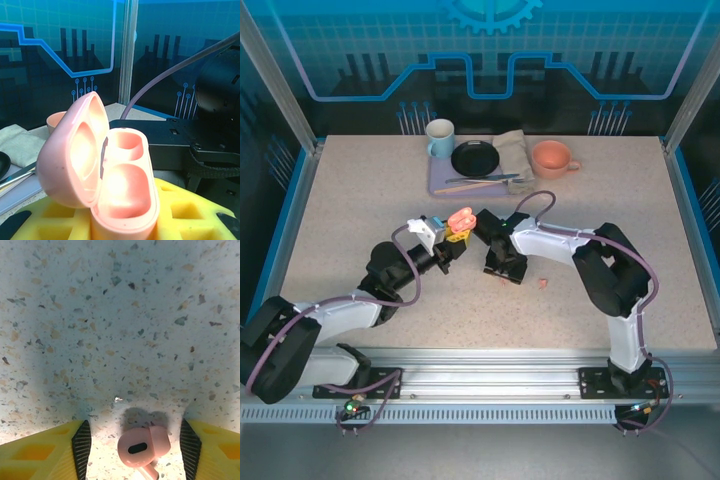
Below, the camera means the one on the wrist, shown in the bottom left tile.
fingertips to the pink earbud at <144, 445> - 0.8 cm.
